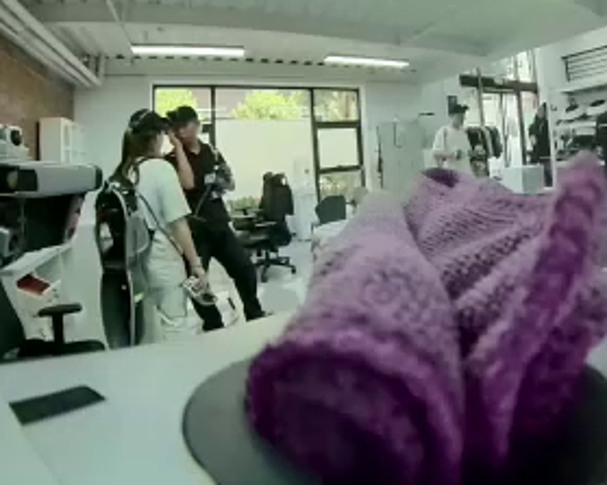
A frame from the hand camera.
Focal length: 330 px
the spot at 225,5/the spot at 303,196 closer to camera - The spot at 225,5.
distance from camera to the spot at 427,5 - 292 cm.
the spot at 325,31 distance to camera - 352 cm.
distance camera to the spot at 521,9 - 270 cm.
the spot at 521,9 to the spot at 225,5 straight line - 364 cm.
